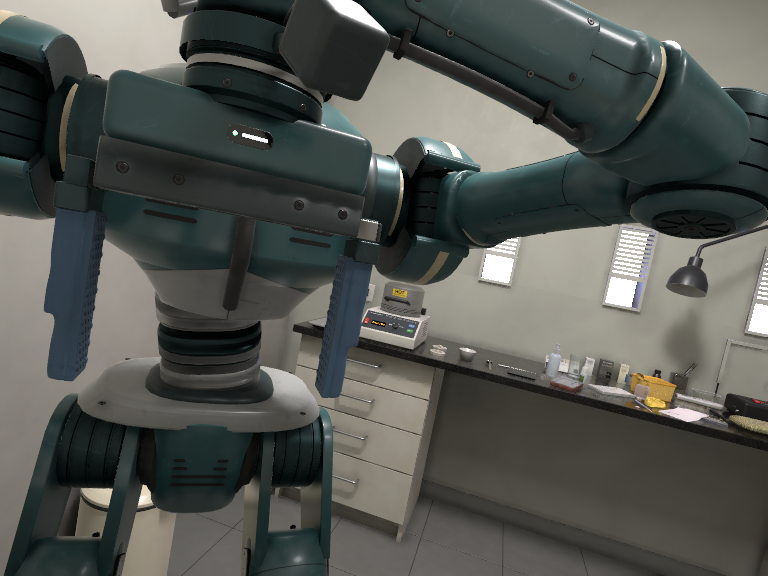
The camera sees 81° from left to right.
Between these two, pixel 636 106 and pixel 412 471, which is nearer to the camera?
pixel 636 106

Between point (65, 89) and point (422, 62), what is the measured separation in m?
0.371

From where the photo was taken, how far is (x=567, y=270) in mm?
1964

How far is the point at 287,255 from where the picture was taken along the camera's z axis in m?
0.433

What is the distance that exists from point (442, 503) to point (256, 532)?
68.70 inches

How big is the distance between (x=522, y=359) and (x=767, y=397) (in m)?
0.938

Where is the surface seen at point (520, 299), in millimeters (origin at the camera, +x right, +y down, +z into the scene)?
(611, 51, 2018)

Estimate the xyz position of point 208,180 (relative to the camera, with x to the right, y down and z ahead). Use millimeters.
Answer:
(-74, -46, 191)

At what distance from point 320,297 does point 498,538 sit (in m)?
1.348

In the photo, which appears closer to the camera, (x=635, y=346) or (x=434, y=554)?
(x=434, y=554)

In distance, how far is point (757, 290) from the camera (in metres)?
1.774

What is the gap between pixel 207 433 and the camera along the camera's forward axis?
554 mm

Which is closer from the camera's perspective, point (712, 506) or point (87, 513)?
point (87, 513)

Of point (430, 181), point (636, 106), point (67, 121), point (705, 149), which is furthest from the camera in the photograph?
point (430, 181)

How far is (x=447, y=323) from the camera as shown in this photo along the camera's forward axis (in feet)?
6.909

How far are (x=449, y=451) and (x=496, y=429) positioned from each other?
247mm

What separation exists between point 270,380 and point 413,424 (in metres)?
1.162

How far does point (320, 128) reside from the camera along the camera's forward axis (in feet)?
0.669

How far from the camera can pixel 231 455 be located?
0.579 meters

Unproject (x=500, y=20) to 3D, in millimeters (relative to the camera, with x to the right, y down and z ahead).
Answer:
(56, -129, 217)

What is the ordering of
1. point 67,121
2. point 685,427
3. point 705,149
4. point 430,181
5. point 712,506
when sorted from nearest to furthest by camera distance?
point 705,149 < point 67,121 < point 430,181 < point 685,427 < point 712,506

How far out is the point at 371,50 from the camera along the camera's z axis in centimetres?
14.0

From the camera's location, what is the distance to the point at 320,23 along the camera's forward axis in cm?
13.0
